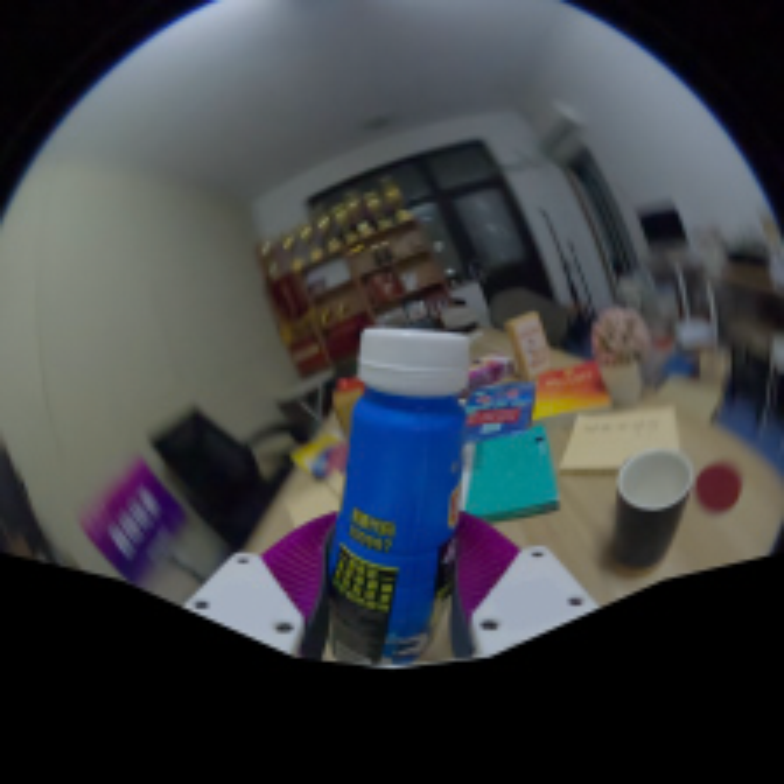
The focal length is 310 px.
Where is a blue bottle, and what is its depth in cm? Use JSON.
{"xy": [393, 544], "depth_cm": 9.2}
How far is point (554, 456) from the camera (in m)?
0.43
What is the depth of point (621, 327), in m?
0.40
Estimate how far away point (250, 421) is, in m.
2.25
